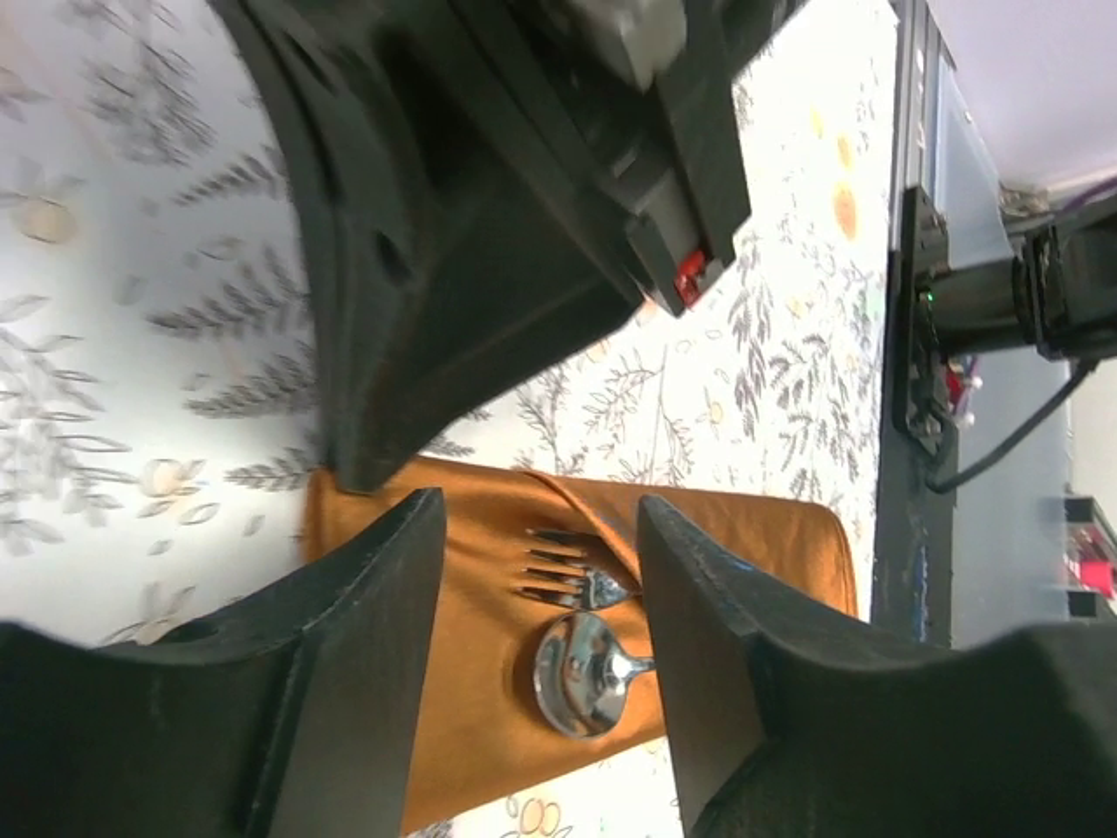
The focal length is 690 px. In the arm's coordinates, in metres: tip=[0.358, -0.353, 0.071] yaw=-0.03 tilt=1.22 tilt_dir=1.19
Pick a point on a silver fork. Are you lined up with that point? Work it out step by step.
Silver fork: pixel (590, 589)
Spot straight below the gripper: (412, 518)
Error right in the image ≈ 0.056 m
Error up in the image ≈ -0.019 m
Image right, in the arm's axes = (cos(yaw), sin(yaw)) = (cos(-0.03), sin(-0.03)) = (1.000, -0.030)
Image up, in the arm's axes = (-sin(yaw), cos(yaw)) = (0.030, 1.000)
Move = error right × image right + error up × image up = 0.056 × (1.000, -0.030) + (-0.019) × (0.030, 1.000) = (0.055, -0.021) m
Target = tip + move = (0.358, -0.353) + (0.055, -0.021) = (0.413, -0.374) m
Length of the move = √(0.055² + (-0.021)²) = 0.059 m
Lined up (within 0.02 m)? 0.059 ≥ 0.02, so no
